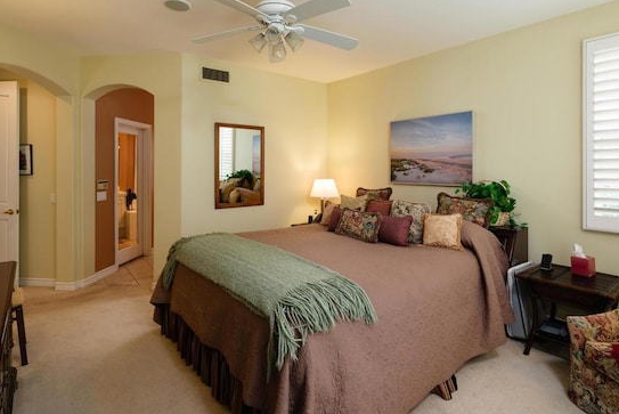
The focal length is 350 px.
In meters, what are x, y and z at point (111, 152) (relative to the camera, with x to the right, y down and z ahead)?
(-2.68, -0.74, 4.68)

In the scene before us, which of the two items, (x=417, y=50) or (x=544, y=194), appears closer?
(x=544, y=194)

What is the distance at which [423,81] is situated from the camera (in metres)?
3.95

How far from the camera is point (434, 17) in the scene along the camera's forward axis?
2.96 meters

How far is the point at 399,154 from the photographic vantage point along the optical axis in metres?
4.22

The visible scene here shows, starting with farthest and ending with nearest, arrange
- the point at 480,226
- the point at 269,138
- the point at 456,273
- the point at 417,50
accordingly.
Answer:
the point at 269,138, the point at 417,50, the point at 480,226, the point at 456,273

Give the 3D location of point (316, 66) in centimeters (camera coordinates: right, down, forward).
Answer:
(8, -175, 432)

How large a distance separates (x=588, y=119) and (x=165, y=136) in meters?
4.00

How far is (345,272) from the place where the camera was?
2.23 meters

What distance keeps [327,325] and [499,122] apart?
2797 millimetres

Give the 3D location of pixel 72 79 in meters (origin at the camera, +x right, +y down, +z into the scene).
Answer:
(-2.67, -1.44, 3.86)

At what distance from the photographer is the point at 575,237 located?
299 cm

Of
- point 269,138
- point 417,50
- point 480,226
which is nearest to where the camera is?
point 480,226

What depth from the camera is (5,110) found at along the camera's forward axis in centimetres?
368

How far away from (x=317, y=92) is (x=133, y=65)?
2421 mm

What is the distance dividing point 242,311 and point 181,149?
250 cm

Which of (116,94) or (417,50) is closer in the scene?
(417,50)

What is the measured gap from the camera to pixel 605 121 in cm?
276

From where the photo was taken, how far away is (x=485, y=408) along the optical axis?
219 centimetres

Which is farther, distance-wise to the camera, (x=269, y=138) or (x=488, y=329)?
(x=269, y=138)

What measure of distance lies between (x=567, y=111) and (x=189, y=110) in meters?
3.63

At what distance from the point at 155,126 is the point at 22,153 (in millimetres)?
1655

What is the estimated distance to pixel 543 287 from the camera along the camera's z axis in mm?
2701
